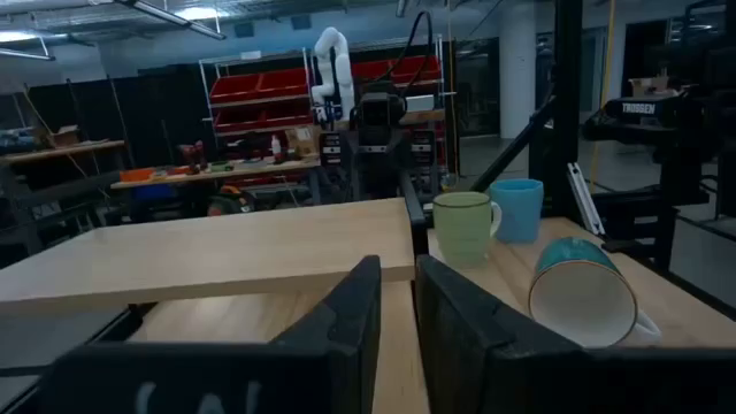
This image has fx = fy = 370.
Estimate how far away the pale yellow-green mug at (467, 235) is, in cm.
58.0
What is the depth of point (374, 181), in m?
0.564
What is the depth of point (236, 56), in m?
4.339
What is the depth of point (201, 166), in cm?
335.8
